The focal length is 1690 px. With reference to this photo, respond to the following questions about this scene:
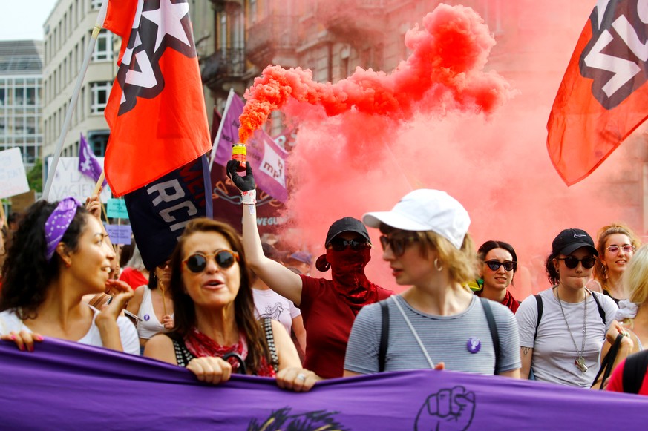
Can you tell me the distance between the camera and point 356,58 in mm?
35406

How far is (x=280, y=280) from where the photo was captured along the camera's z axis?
8.39 metres

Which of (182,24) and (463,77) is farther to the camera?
(463,77)

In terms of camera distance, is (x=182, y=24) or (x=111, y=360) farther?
(x=182, y=24)

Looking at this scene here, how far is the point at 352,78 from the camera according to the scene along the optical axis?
19422 mm

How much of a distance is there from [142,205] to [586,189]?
14.1m

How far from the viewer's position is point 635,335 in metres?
7.49

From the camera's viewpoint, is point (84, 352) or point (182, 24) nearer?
point (84, 352)

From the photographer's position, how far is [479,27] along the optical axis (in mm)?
17922

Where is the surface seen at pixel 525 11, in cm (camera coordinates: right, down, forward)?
(307, -311, 2569)

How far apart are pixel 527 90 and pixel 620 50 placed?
15.0 meters

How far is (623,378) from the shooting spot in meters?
6.12

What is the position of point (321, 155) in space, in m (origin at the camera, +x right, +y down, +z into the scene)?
(-0.05, -0.92, 25.73)

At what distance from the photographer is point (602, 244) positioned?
11.4 meters

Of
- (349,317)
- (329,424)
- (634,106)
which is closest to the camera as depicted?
(329,424)

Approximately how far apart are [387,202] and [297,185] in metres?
4.64

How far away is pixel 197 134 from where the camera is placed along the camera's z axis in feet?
37.1

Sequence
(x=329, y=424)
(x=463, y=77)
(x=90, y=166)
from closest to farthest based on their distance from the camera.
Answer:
1. (x=329, y=424)
2. (x=463, y=77)
3. (x=90, y=166)

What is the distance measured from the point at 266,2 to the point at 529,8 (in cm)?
2970

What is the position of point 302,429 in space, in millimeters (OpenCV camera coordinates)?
(-76, 753, 5922)

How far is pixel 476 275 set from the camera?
21.5ft

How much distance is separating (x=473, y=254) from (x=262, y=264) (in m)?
2.18

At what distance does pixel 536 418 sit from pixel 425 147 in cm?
1722
